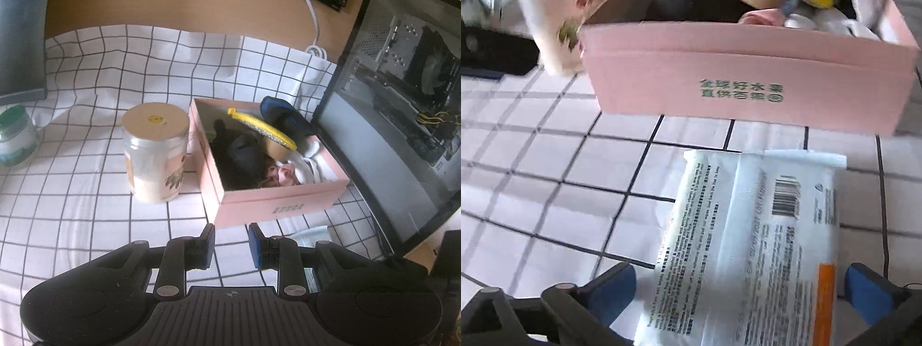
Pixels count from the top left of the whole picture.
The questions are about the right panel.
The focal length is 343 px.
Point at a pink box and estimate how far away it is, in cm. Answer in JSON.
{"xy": [747, 92], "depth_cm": 20.7}
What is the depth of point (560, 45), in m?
0.236
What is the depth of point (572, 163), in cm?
21.2
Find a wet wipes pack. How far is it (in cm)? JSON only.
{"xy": [752, 243], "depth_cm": 16.4}
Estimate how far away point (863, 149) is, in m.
0.205
